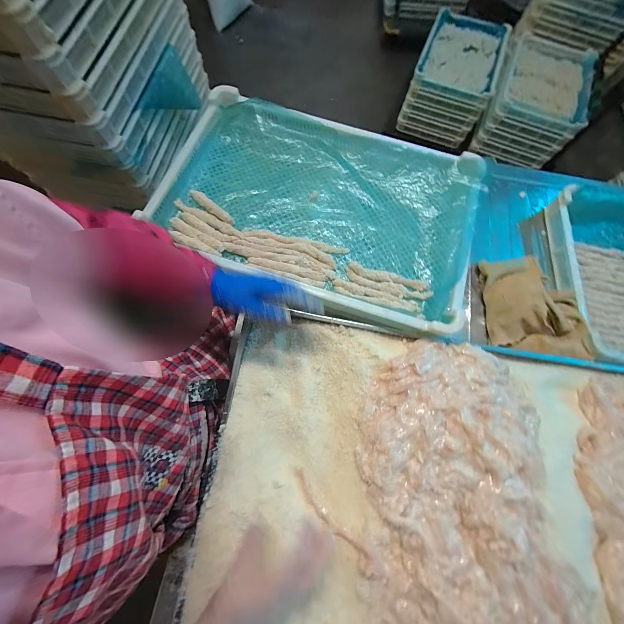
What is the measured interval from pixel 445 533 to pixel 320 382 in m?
0.25

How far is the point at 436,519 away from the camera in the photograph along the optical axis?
34.1 cm

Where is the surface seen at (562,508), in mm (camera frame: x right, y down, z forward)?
(333, 261, 352)

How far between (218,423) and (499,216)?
773 millimetres

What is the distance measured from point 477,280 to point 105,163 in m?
1.00

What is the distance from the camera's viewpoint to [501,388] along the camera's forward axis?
15.87 inches

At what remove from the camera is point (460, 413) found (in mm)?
380

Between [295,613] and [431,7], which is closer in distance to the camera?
[295,613]

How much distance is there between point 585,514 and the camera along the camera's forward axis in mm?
352

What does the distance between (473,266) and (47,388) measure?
2.298 ft

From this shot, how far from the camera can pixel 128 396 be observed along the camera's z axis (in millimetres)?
226

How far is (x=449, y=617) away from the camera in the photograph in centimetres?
30.1

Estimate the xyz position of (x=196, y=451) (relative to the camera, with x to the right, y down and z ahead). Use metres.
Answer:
(-0.159, 0.193, 0.367)

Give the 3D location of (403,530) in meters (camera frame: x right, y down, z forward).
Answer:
(0.119, 0.284, 0.345)

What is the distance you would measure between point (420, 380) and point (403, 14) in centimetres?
259.7

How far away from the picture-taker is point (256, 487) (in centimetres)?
38.0

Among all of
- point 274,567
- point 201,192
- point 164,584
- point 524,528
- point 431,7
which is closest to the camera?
point 274,567

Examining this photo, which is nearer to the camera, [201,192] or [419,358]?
[419,358]

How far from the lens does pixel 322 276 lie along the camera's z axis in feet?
1.61

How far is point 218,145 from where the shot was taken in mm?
585

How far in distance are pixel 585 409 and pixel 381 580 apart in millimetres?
408

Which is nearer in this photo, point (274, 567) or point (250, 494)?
point (274, 567)

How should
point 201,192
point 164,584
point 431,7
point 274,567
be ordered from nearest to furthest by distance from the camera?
1. point 274,567
2. point 164,584
3. point 201,192
4. point 431,7
